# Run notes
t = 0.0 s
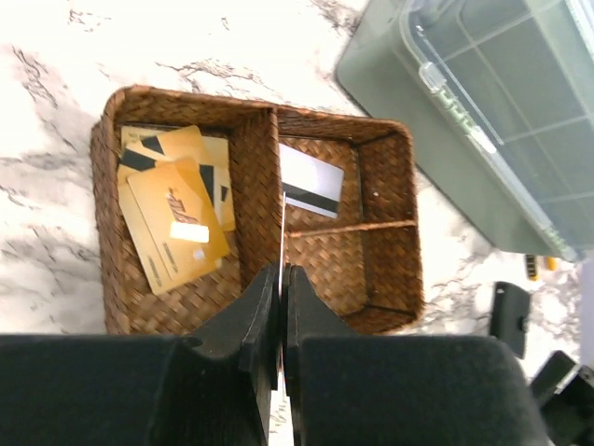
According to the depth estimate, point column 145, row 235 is twenty-seven centimetres from the camera.
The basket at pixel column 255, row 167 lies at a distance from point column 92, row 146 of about eleven centimetres.
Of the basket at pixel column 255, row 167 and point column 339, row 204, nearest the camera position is the basket at pixel column 255, row 167.
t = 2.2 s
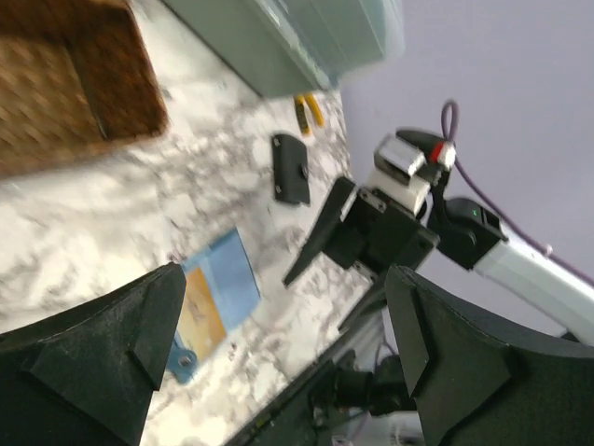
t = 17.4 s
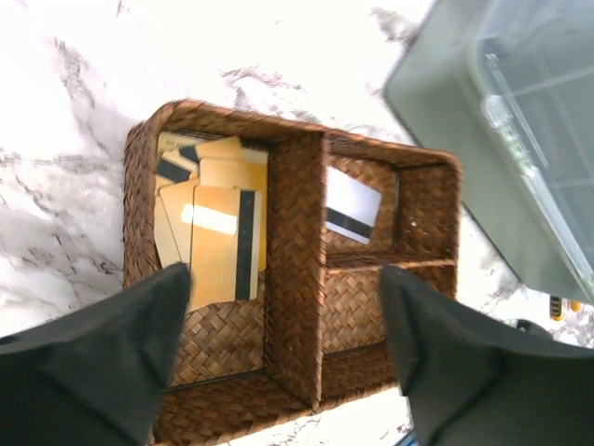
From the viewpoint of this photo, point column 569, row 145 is twenty-nine centimetres away.
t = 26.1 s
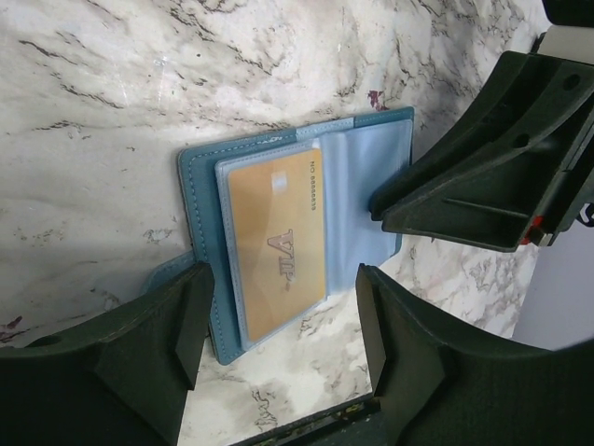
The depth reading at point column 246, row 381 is twenty centimetres.
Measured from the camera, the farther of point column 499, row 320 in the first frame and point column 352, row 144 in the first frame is point column 499, row 320 in the first frame.
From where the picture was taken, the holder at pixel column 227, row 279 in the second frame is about forty-three centimetres away.
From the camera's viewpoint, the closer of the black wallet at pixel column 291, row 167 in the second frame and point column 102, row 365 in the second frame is point column 102, row 365 in the second frame.
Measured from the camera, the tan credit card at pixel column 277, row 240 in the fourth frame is seventeen centimetres away.
